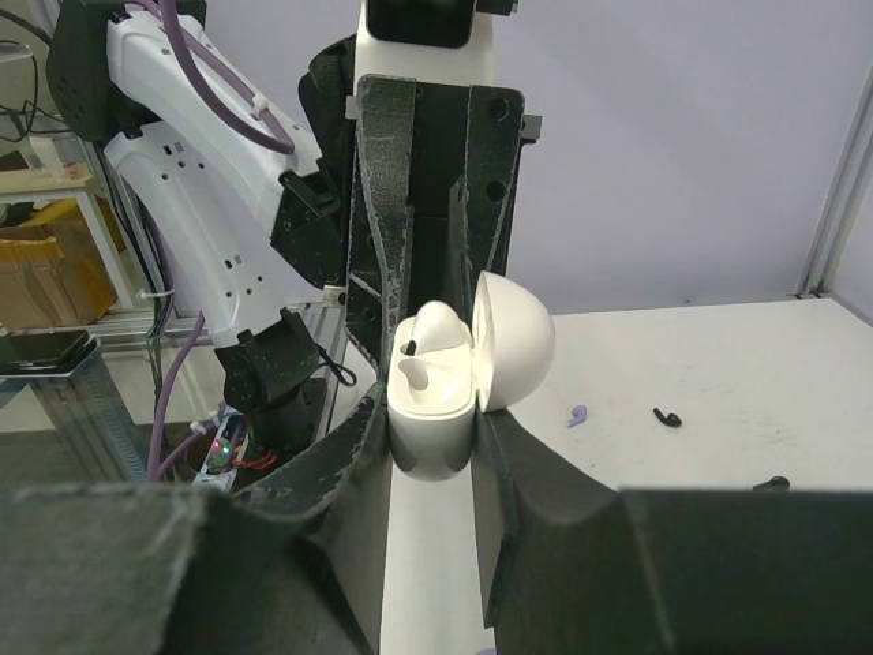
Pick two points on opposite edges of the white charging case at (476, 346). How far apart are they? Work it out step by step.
Real span ≈ 4.6 cm
Edges: (392, 439), (527, 291)
Span in the image = √((527 − 392)² + (439 − 291)²) = 200 px
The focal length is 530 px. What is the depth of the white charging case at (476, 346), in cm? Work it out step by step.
Depth = focal length × real span / span in the image = 530 × 4.6 / 200 = 12.2 cm
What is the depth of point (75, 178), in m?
1.756
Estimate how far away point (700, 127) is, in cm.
71.1
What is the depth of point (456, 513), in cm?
48.1
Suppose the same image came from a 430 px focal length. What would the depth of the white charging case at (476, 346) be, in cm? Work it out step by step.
Depth = focal length × real span / span in the image = 430 × 4.6 / 200 = 9.9 cm
